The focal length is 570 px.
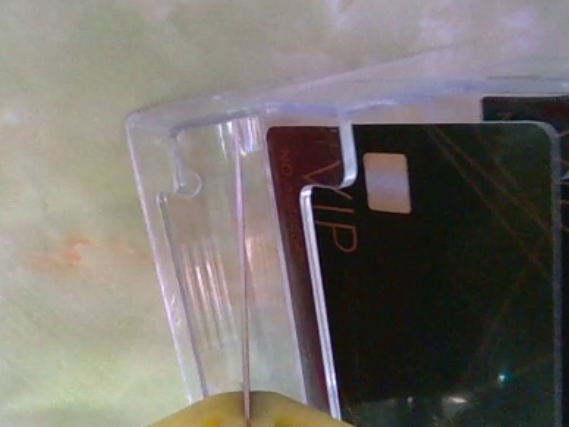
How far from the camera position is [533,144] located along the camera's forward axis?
0.277ft

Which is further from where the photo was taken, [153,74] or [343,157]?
[153,74]

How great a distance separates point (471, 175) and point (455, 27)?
0.080 metres

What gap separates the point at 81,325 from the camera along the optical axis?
0.140 metres

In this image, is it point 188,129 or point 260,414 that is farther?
point 188,129

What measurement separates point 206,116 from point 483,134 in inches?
2.77

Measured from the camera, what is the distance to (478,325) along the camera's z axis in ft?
0.320

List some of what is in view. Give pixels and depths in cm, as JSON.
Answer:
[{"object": "tray", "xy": [203, 239], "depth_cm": 14.5}]

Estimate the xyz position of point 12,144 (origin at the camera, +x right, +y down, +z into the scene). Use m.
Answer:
(-0.061, -0.016, 0.123)

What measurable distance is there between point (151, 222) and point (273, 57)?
0.050 m

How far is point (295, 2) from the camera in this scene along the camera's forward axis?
138mm

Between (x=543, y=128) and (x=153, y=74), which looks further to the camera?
(x=153, y=74)

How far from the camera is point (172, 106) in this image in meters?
0.134

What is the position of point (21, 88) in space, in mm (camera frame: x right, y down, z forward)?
(-58, -28, 121)

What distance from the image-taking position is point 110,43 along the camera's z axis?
0.125m

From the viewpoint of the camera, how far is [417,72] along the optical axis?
15.5 cm

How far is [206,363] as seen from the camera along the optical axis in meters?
0.154

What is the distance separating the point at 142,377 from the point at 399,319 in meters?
0.076
